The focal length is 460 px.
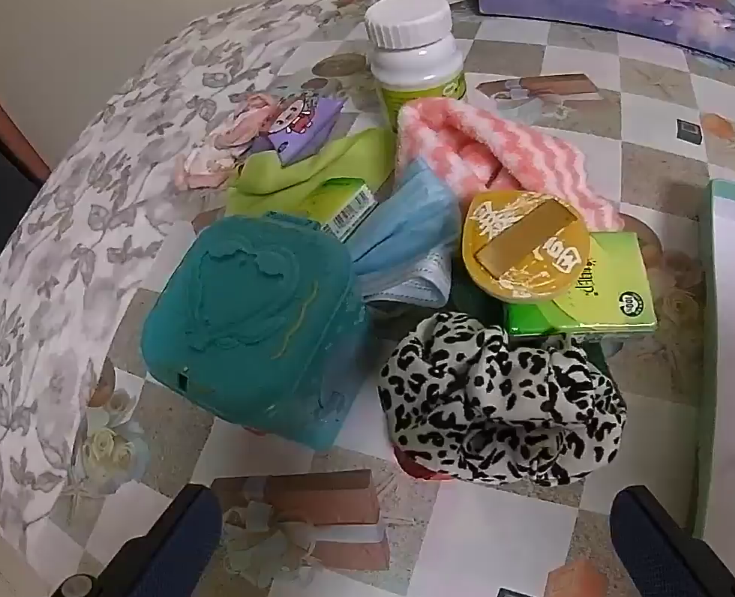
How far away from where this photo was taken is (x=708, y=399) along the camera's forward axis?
0.167m

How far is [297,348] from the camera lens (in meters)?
0.161

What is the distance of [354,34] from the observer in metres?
0.432

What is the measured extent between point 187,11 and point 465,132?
2.183 feet

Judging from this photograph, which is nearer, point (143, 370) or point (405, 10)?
point (405, 10)

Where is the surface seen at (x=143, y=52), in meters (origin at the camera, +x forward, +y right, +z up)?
(0.734, -0.444, 0.492)

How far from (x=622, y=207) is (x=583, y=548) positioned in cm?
20.0

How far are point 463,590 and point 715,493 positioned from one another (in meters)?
0.132

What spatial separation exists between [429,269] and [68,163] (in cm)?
52.9

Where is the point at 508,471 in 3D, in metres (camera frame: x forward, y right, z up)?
(0.152, 0.051, -0.062)

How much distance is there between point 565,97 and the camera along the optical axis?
1.023 feet

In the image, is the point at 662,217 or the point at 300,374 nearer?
the point at 300,374

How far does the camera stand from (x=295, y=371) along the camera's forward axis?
160 mm

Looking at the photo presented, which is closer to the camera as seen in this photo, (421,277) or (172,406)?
(421,277)

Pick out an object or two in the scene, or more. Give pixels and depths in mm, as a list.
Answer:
- blue face mask (408, 238): 226 mm
- leopard-print scrunchie (502, 396): 147 mm
- pink zigzag cloth (490, 156): 231 mm

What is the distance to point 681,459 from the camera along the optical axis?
17.4 cm

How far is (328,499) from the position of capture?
0.212 metres

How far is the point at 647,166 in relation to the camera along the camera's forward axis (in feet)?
0.860
